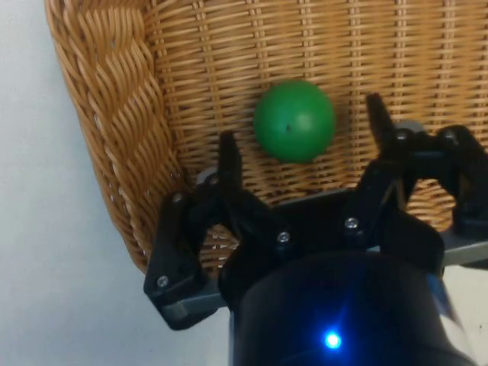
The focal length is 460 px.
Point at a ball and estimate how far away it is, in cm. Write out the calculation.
Pixel: (294, 120)
Opposite edges: (253, 122), (335, 122)
Span in pixels = 335 − 253 = 82 px
Real span ≈ 4.6 cm
Distance = focal length × real span ÷ span in pixels = 460 × 4.6 ÷ 82 = 25.8 cm
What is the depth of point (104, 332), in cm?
37.9
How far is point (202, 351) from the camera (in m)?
0.389
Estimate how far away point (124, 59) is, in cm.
23.8
